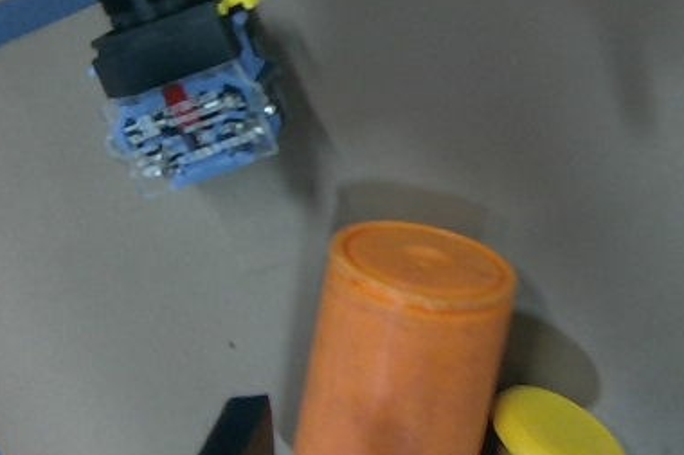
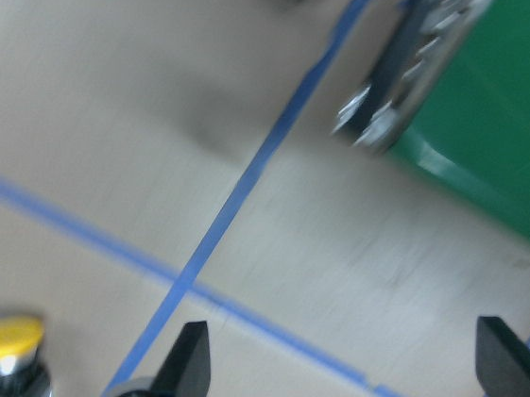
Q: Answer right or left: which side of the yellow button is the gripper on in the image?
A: right
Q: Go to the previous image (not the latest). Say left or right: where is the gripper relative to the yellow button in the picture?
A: left
